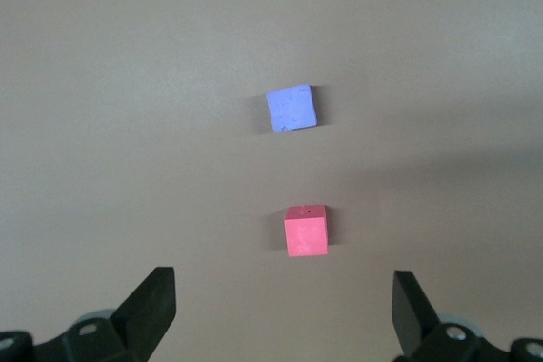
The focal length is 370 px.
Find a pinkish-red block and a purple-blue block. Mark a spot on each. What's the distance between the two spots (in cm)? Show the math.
Pinkish-red block: pixel (306, 221), depth ≈ 55.1 cm
Purple-blue block: pixel (291, 104), depth ≈ 52.1 cm
Difference in the image plane ≈ 17.2 cm
Depth difference = 55.1 - 52.1 = 3.0 cm
Straight-line distance = sqrt(difference in the image plane^2 + depth difference^2) = sqrt(17.2^2 + 3.0^2) = 17.5 cm
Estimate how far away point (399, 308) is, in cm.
14.3
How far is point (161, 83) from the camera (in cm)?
58.6
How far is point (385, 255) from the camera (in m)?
0.61
